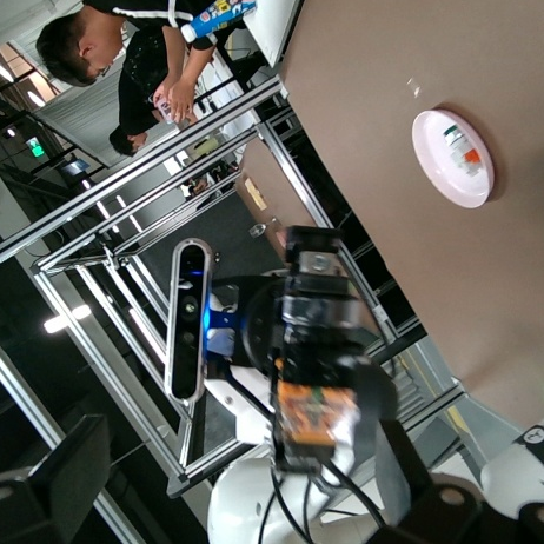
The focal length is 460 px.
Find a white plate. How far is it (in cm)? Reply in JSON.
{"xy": [468, 190], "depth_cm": 75.2}
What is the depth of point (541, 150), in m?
0.580
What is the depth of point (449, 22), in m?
0.593
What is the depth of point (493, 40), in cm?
54.5
